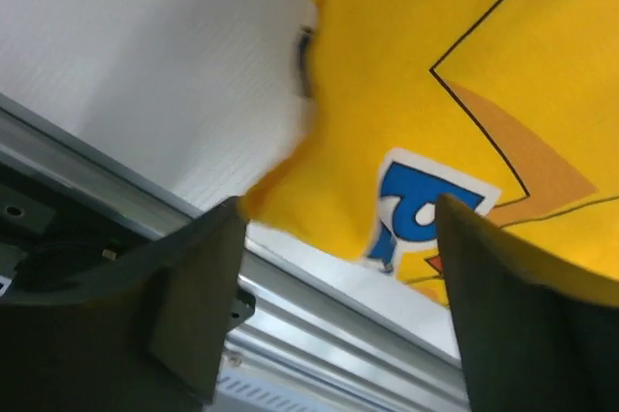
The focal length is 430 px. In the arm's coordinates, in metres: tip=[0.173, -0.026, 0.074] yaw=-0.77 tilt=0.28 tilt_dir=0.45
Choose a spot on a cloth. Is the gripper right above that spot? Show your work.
Cloth: pixel (496, 49)
Going straight down, the gripper lands at: (326, 112)
Error right in the picture ≈ 0.075 m
Error up in the picture ≈ 0.029 m
Picture right, in the arm's axes = (cos(yaw), sin(yaw)) = (cos(-0.77), sin(-0.77)) = (0.718, -0.696)
Picture up, in the arm's axes = (-sin(yaw), cos(yaw)) = (0.696, 0.718)
Move = error right × picture right + error up × picture up = 0.075 × (0.718, -0.696) + 0.029 × (0.696, 0.718) = (0.074, -0.031) m
Goal = tip + move = (0.173, -0.026) + (0.074, -0.031) = (0.247, -0.057) m
Length of the move = √(0.074² + (-0.031)²) = 0.080 m
Lined up (within 0.02 m)? 0.080 ≥ 0.02, so no
